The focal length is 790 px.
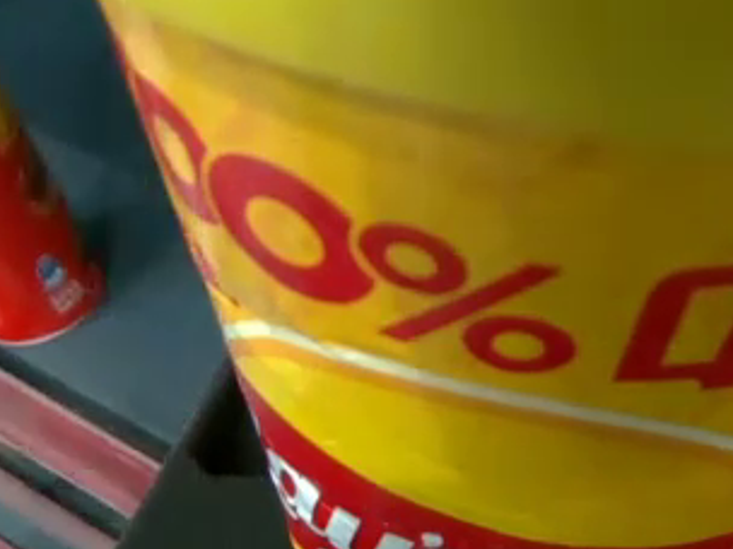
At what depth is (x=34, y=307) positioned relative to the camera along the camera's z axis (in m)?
0.396

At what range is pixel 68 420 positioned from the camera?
1.283 ft

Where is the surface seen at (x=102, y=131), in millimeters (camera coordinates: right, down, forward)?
(-168, -93, 526)

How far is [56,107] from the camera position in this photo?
0.547m

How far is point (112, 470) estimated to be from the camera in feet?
1.277

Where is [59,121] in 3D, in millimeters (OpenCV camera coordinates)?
(-199, -101, 537)

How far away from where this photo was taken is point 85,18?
615mm

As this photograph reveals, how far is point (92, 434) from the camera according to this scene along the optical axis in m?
0.385

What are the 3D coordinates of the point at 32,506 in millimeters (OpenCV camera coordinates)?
(-340, 240, 854)

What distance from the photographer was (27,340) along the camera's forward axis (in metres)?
0.412

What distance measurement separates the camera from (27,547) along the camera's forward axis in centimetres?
131.5

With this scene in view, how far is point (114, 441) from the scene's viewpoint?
379 millimetres
